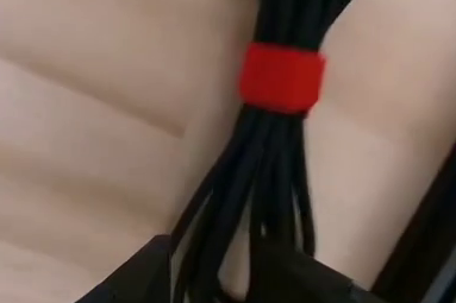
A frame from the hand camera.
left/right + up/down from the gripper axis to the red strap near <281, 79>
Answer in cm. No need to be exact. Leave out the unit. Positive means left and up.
-2, 4
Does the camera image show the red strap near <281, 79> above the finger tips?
yes
